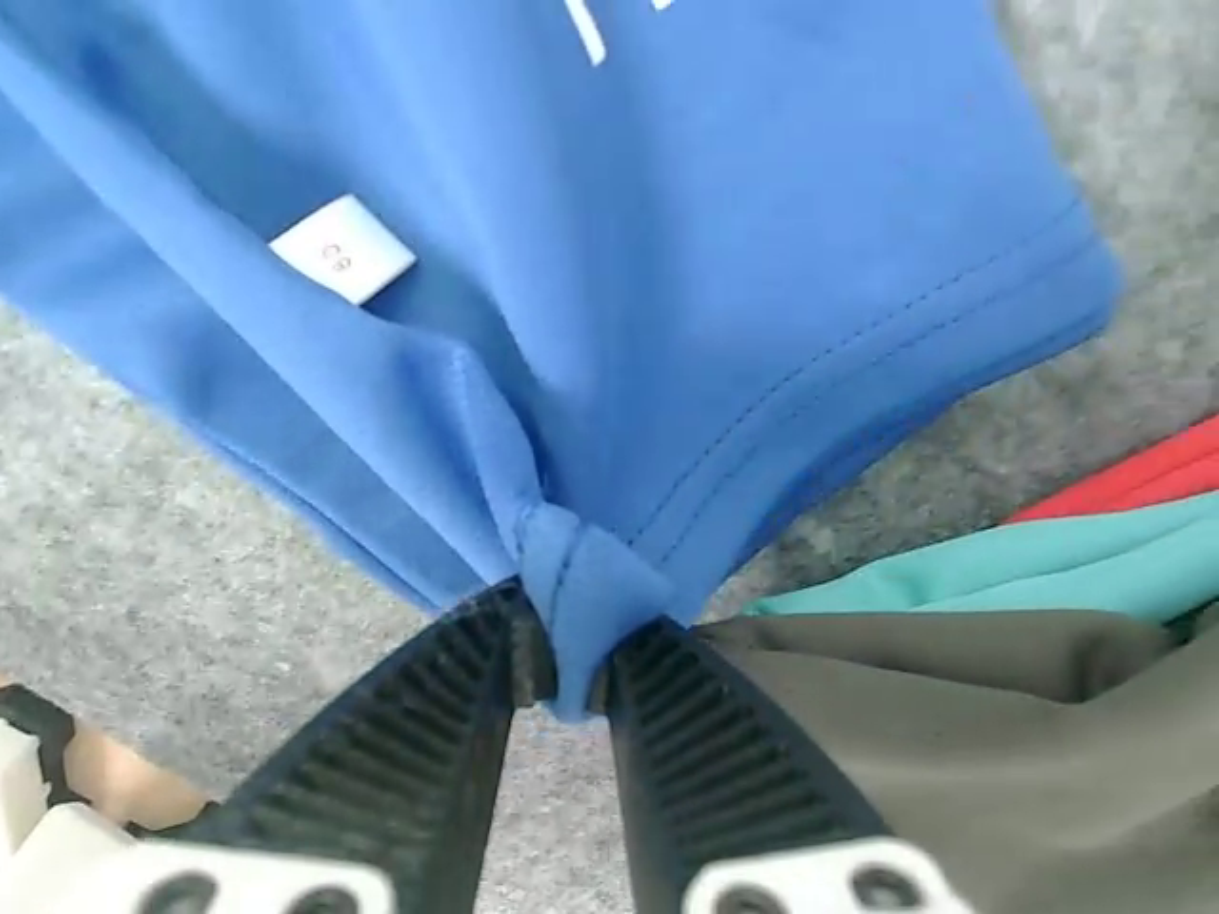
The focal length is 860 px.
The picture puts the blue shirt at a depth of 6 inches.
